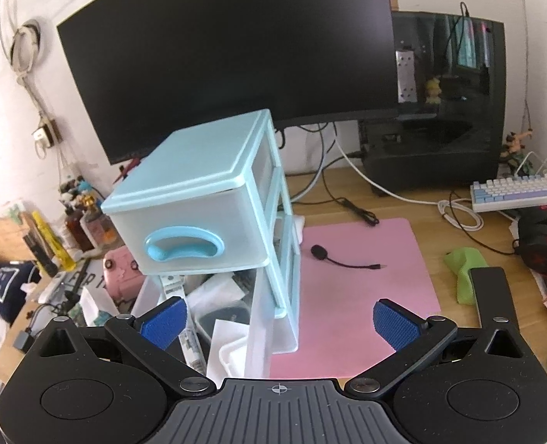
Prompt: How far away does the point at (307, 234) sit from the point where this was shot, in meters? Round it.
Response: 0.59 m

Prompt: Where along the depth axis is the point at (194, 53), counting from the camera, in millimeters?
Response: 390 mm

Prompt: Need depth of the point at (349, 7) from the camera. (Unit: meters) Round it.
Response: 0.33 m

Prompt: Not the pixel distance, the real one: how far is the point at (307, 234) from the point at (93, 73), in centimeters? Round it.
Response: 54 cm

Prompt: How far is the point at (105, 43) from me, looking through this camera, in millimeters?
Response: 371 mm

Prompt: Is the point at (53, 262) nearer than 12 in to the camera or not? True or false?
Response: false

